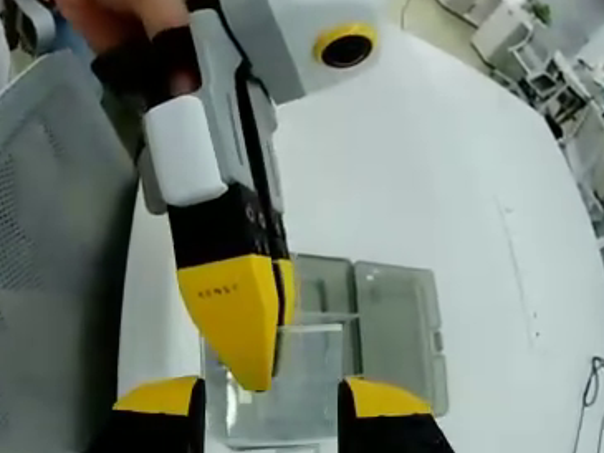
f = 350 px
Query: does the box at (x=396, y=326) sit closer to the lens than point (x=85, y=237) does
Result: No.
Query: Find the depth of point (x=191, y=367). Tell me briefly.
Result: From the viewpoint of this photo, point (x=191, y=367) is 26cm away.
Query: Estimate the camera's range to point (x=546, y=324). Tell me briefly.
Result: In this image, the depth of point (x=546, y=324) is roughly 50cm.
Query: Report the depth value at point (x=452, y=323). Tell me briefly.
Result: The estimated depth of point (x=452, y=323) from the camera is 40cm.
Query: point (x=103, y=37) further than 20cm from cam
Result: No.
